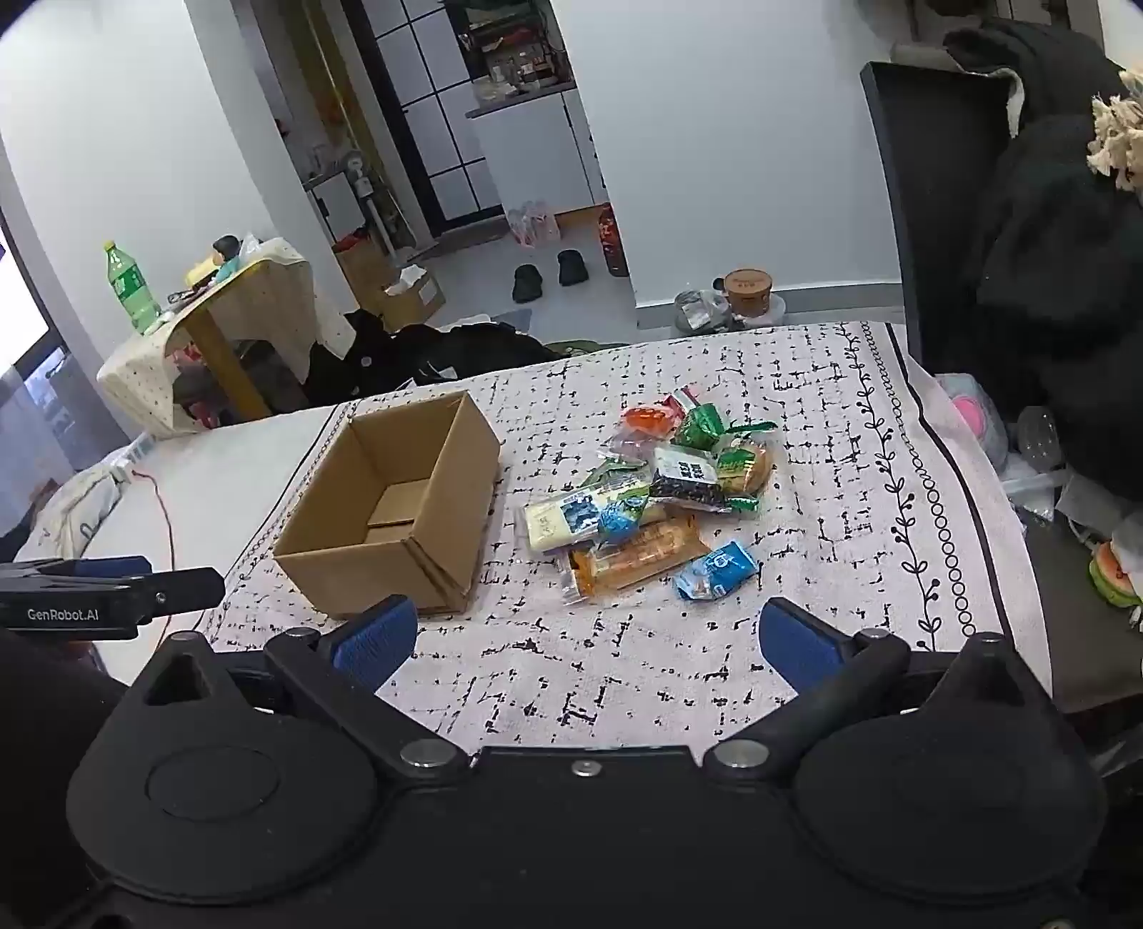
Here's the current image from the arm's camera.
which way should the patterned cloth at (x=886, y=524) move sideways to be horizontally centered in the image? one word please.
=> Left
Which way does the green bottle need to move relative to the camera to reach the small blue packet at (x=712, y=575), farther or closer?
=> Closer
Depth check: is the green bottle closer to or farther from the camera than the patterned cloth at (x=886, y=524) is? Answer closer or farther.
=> Farther
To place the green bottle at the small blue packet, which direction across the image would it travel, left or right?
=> Right
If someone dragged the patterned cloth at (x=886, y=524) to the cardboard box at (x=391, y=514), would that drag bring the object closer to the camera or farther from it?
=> Farther
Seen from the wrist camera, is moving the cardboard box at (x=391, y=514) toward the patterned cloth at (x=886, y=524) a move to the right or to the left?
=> Right
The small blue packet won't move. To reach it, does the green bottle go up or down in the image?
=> Down
